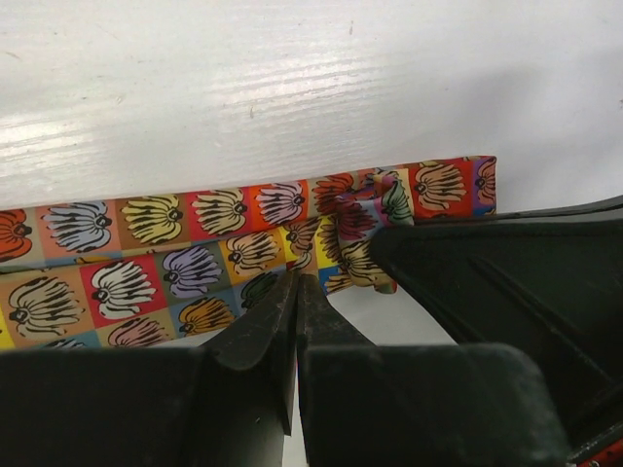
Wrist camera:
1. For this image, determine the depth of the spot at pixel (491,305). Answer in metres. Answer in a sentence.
I'd estimate 0.121 meters.
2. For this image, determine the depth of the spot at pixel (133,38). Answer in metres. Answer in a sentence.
I'd estimate 0.120 meters.
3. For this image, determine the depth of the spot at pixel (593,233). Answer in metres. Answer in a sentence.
I'd estimate 0.102 meters.
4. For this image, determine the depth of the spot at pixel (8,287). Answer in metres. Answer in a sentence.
I'd estimate 0.113 meters.
